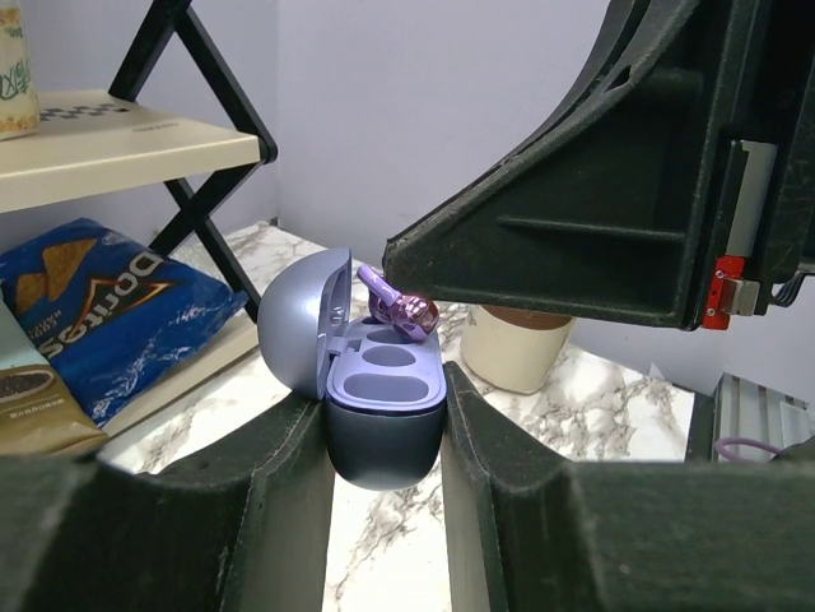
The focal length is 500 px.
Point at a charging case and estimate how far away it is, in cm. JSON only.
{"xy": [377, 381], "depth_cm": 11.3}
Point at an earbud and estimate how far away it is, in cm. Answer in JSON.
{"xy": [411, 313], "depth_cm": 13.5}
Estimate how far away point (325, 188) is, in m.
0.822
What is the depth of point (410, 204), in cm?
75.0
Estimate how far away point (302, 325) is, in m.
0.102
